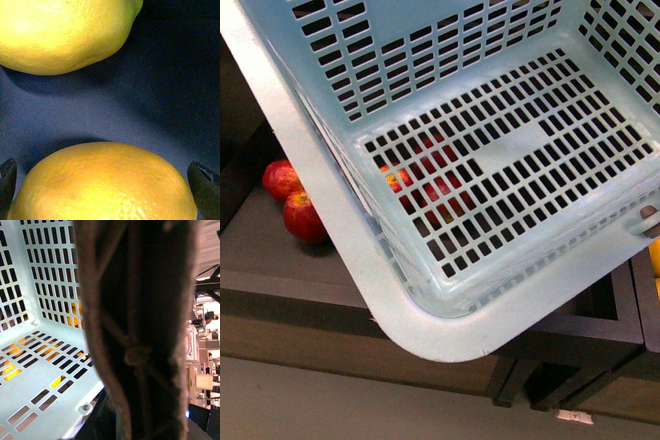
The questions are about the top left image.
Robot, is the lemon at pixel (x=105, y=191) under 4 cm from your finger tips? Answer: Yes
